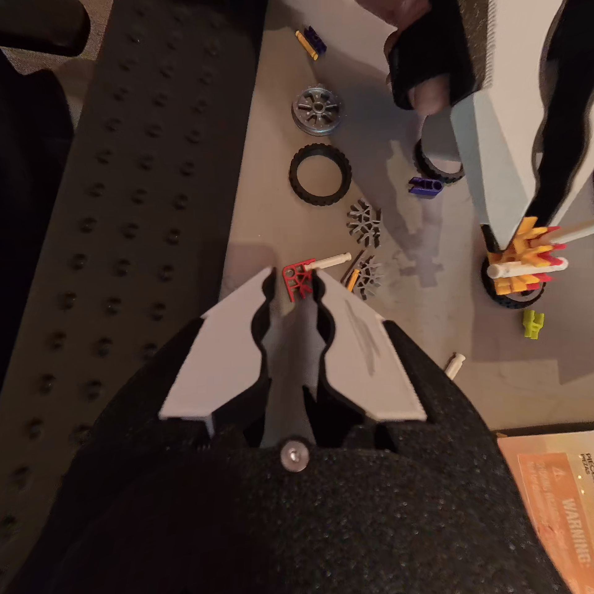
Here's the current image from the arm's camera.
The spot at (547, 503) is how far from the camera? Answer in centimetres.
Approx. 15.0 cm.
How far does the spot at (185, 284) lie from the point of view of this shot? Answer in centimetres.
Approx. 14.0 cm.
Compute the depth of the spot at (556, 200) in camera coordinates. Answer in centimetres.
Approx. 10.2 cm.
The spot at (185, 284) is how far from the spot at (547, 503)? Answer in centimetres.
Approx. 25.1 cm.
Report the point-to-point distance between the spot at (556, 200) and the spot at (74, 405). Answer in centimetres.
Approx. 23.8 cm.
